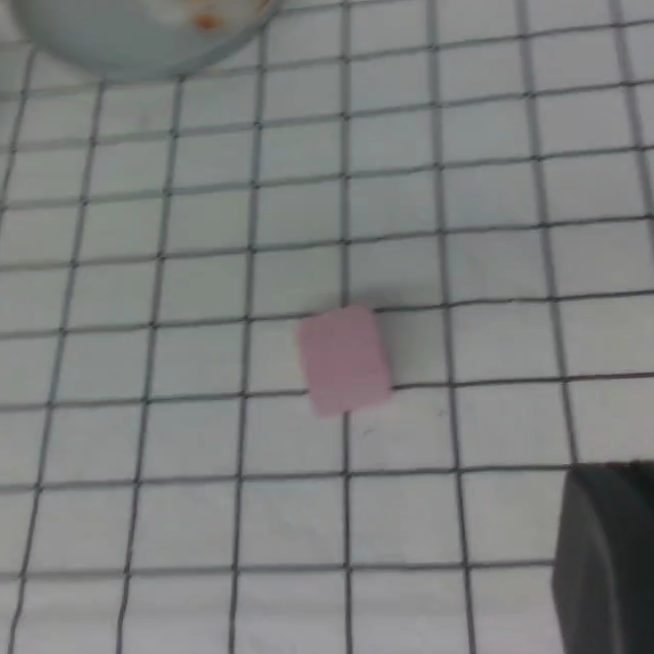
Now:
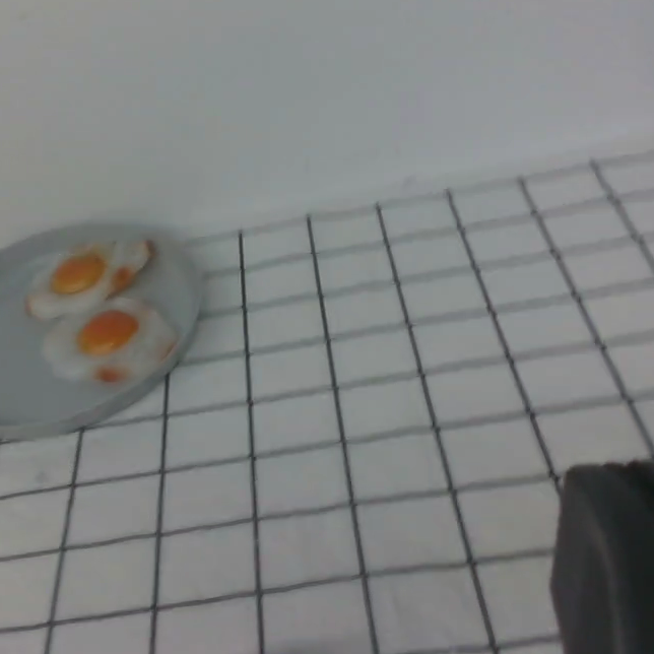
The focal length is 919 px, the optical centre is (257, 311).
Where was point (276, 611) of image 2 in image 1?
[360, 263]
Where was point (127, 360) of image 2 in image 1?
[225, 7]
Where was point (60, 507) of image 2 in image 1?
[163, 153]
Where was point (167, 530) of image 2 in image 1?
[262, 182]
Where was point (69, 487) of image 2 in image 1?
[171, 135]
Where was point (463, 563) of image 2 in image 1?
[537, 230]
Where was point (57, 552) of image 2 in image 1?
[163, 197]
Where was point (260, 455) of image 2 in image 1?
[352, 115]
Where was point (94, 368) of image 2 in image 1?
[192, 14]
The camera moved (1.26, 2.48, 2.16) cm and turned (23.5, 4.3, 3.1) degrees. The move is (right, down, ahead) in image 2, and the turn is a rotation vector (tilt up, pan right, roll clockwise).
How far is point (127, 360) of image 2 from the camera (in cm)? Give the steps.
In image 1: (225, 7)
Lens distortion: small
With the camera's turn undone = (225, 7) rotated by (-23.5, -4.3, -3.1) degrees = (152, 398)
Disparity in y = 398 - 360 = 38 px
Pixels from centre = 398 - 311 = 87 px
Depth = (focal length · move down - pixels from centre · move ahead) / disparity = (919 · 2.48 - 87 · 2.16) / 38 = (2279.12 - 187.92) / 38 = 2091.2 / 38 = 55.0 cm
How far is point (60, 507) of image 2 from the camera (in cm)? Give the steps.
In image 1: (163, 153)
Lens distortion: small
With the camera's turn undone = (163, 153) rotated by (-23.5, -4.3, -3.1) degrees = (91, 544)
Disparity in y = 544 - 507 = 37 px
Pixels from centre = 544 - 311 = 233 px
Depth = (focal length · move down - pixels from centre · move ahead) / disparity = (919 · 2.48 - 233 · 2.16) / 37 = (2279.12 - 503.28) / 37 = 1775.84 / 37 = 48.0 cm
